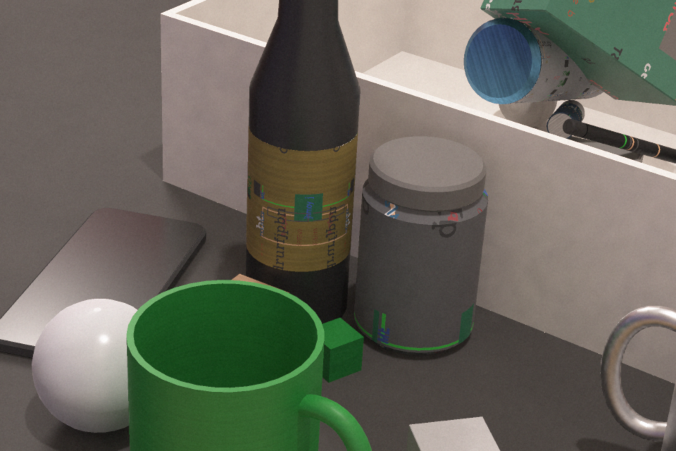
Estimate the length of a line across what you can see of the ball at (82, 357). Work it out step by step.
Real size ≈ 6.3 cm
Endpoints: (77, 429), (87, 300)
Size in the image = sqrt((87 - 77)^2 + (429 - 300)^2) = 129 px
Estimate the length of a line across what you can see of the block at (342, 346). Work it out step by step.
Real size ≈ 3.1 cm
Endpoints: (342, 320), (343, 376)
Size in the image = sqrt((343 - 342)^2 + (376 - 320)^2) = 56 px
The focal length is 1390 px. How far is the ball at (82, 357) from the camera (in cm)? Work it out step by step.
Distance = focal length * real size / size in the image = 1390 * 6.3 / 129 = 67.9 cm
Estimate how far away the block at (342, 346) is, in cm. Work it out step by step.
Distance = focal length * real size / size in the image = 1390 * 3.1 / 56 = 76.9 cm
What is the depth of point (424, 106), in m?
0.789
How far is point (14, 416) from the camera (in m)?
0.712
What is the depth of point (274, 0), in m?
0.969
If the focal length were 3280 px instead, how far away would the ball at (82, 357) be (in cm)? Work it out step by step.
Distance = focal length * real size / size in the image = 3280 * 6.3 / 129 = 160.2 cm
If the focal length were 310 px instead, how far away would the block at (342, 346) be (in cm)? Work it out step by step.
Distance = focal length * real size / size in the image = 310 * 3.1 / 56 = 17.2 cm
